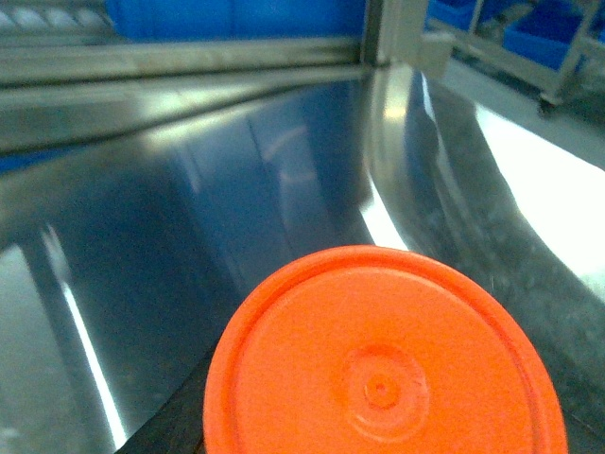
Is the point at (376,317) less than 10 cm away from where the picture was taken? Return a boolean.
Answer: true
Is the point at (164,34) less than 60 cm away from where the picture was taken? Return a boolean.
Answer: true
Is the point at (591,374) less than 30 cm away from where the picture was taken? Return a boolean.
Answer: true
Is the point at (51,78) less than 70 cm away from where the picture was taken? Return a boolean.
Answer: true
Is the point at (509,338) less than 20 cm away from where the picture was taken? Return a boolean.
Answer: true
Is the point at (179,52) less than 20 cm away from where the picture was taken? Return a boolean.
Answer: false
Need depth of the point at (132,376) from the camera.
Answer: 22.0 cm
If you stretched a string from the point at (591,374) straight to the point at (164,34), how long would it be?
Answer: 51.8 cm
